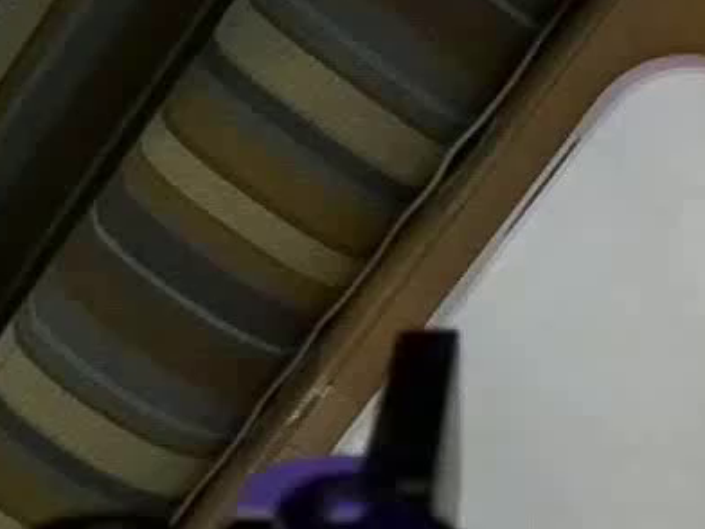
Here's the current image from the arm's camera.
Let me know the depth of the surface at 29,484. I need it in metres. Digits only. 0.706
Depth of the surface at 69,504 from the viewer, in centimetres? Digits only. 70.5
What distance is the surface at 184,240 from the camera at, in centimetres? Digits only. 66.5
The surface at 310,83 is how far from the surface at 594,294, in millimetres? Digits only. 168
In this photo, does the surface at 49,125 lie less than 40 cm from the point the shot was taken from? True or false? False
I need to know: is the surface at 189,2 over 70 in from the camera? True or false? False
